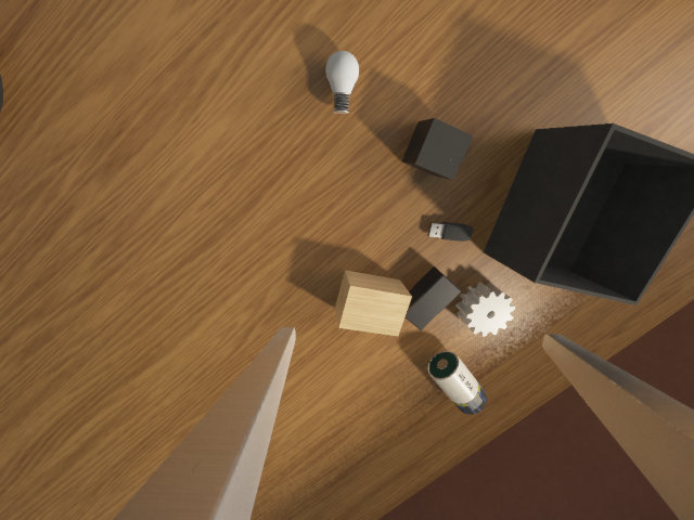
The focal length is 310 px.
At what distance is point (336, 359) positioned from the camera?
11.83 inches

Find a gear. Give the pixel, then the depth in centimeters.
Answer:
(485, 309), 27.8 centimeters

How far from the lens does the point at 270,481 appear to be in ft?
1.135

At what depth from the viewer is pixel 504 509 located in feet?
1.839

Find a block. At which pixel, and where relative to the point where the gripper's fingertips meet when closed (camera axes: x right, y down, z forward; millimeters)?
(372, 303), offset (-10, 3, 118)

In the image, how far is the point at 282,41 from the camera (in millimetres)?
206

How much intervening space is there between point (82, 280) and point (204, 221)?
0.108 meters

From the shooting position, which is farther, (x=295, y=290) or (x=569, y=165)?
(x=295, y=290)

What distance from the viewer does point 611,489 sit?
1.608ft

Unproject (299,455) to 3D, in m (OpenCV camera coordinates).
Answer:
(-0.052, 0.216, 0.338)

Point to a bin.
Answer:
[607,216]

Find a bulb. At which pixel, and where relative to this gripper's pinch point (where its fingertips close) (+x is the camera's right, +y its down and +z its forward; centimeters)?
(342,78), offset (-3.3, -15.1, 7.1)

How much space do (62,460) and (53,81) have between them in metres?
0.339

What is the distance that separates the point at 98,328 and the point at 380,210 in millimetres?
257

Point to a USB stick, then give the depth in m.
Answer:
(450,231), 0.260 m

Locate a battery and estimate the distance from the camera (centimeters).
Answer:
[458,382], 28.8 centimeters

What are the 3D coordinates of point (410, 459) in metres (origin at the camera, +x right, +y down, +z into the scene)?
(0.076, 0.239, 0.365)

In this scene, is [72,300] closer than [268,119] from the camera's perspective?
No

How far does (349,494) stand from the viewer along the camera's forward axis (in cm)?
37.1

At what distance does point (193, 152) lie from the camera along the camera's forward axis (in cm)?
22.1

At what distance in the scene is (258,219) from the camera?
0.800 ft

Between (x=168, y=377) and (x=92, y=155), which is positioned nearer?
(x=92, y=155)

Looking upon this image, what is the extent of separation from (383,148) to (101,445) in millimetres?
384
